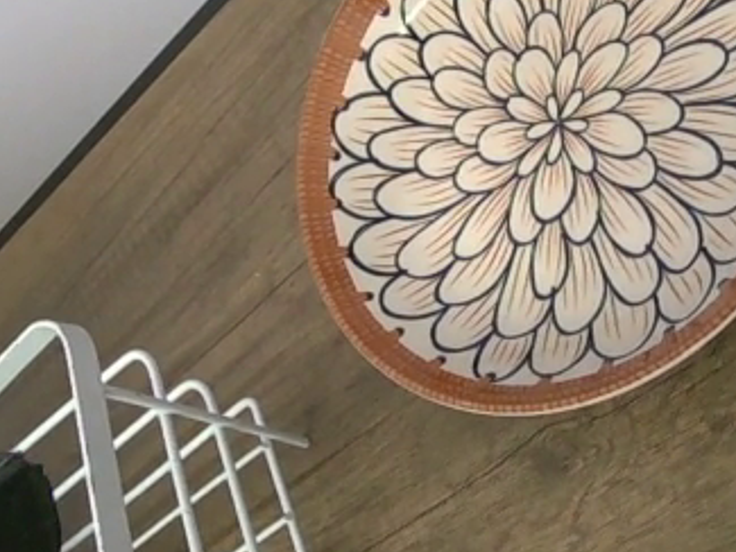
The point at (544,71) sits 31.6 centimetres from the camera.
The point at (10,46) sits 50.4 centimetres from the camera.
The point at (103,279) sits 49.5 centimetres from the camera.
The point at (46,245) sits 54.3 centimetres from the camera.
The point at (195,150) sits 46.6 centimetres from the camera.
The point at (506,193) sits 31.8 centimetres from the camera.
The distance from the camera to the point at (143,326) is 46.3 centimetres.
